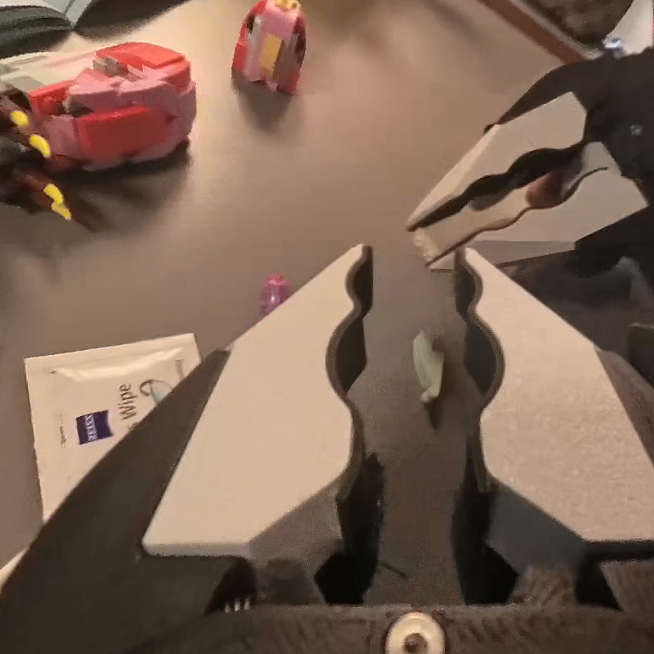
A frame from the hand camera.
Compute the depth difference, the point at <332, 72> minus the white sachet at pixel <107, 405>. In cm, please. 14.2 cm
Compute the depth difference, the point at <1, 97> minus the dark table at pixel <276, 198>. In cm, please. -7.1 cm
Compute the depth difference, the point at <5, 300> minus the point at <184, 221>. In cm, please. -3.8 cm
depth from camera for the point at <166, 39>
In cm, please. 28.4 cm
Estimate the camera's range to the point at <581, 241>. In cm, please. 20.2 cm
